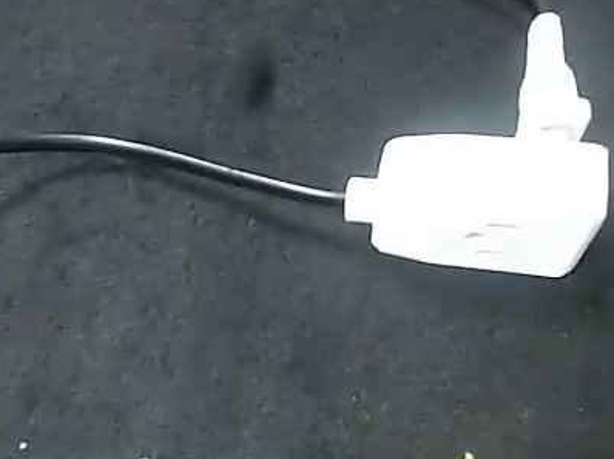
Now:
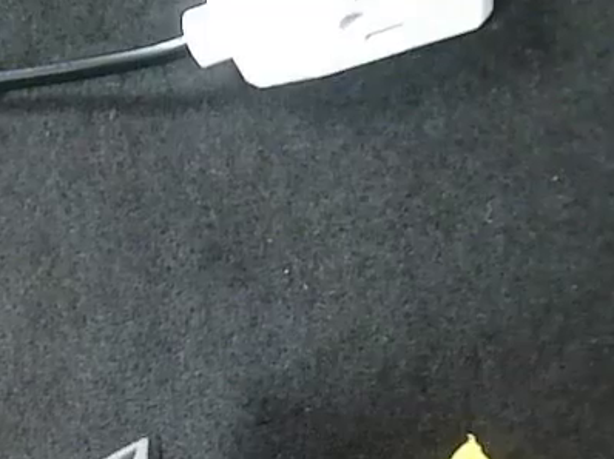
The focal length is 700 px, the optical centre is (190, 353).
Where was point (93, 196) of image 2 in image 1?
[213, 278]
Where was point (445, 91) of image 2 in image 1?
[518, 312]
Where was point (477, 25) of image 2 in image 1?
[558, 275]
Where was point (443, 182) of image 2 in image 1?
[497, 379]
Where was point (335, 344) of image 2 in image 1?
out of view
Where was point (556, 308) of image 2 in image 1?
out of view
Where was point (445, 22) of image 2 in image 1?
[538, 264]
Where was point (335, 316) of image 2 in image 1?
[382, 449]
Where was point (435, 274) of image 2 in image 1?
[470, 446]
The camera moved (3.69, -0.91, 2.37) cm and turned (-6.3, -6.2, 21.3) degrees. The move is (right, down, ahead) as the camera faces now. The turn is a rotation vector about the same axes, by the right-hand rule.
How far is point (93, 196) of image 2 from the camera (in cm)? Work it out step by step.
Match in image 1: (213, 278)
Lens distortion: small
Without the rotation = (213, 278) rotated by (6.3, 6.2, -21.3) degrees = (245, 182)
Shift in x = 245 - 93 = 152 px
Pixels from centre = 245 - 190 = 55 px
Depth = (focal length · move right - pixels from centre · move ahead) / shift = (700 · 3.69 - 55 · 2.37) / 152 = (2583 - 130.35) / 152 = 2452.65 / 152 = 16.1 cm
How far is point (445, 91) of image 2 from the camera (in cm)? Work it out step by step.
Match in image 1: (518, 312)
Lens distortion: small
Without the rotation = (518, 312) rotated by (6.3, 6.2, -21.3) degrees = (567, 90)
Shift in x = 567 - 445 = 122 px
Pixels from centre = 567 - 190 = 377 px
Depth = (focal length · move right - pixels from centre · move ahead) / shift = (700 · 3.69 - 377 · 2.37) / 122 = (2583 - 893.49) / 122 = 1689.51 / 122 = 13.8 cm
